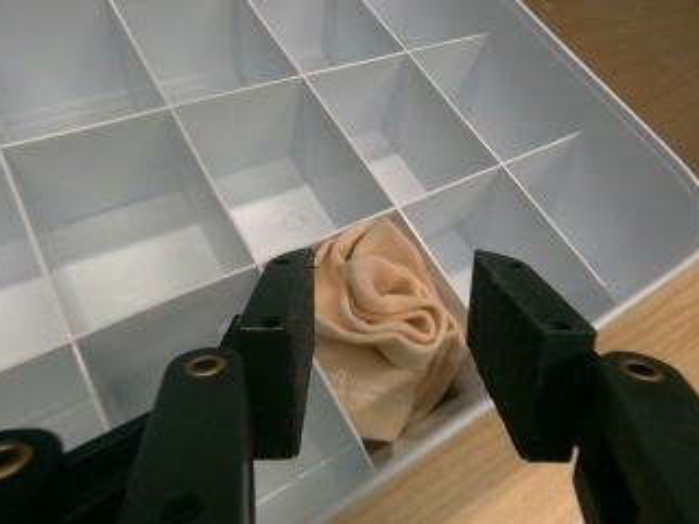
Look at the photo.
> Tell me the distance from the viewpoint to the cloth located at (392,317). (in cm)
16.3 centimetres
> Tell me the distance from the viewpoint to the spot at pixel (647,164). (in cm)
22.0 centimetres
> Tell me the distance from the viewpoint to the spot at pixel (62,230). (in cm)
21.1 centimetres
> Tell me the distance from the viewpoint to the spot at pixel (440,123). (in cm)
24.1 centimetres
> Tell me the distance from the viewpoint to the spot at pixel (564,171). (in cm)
25.5 centimetres
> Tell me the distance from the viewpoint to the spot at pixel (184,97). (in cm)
26.6 centimetres
